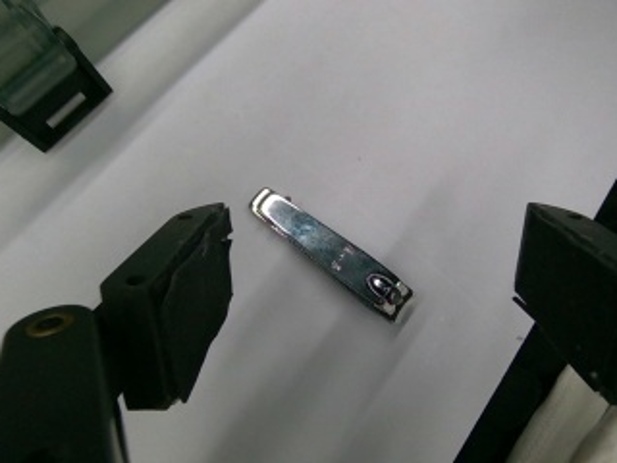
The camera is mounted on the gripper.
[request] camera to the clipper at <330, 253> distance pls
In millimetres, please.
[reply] 126 millimetres
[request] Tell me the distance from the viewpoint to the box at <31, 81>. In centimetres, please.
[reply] 10.3 centimetres
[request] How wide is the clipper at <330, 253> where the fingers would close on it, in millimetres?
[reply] 12 millimetres
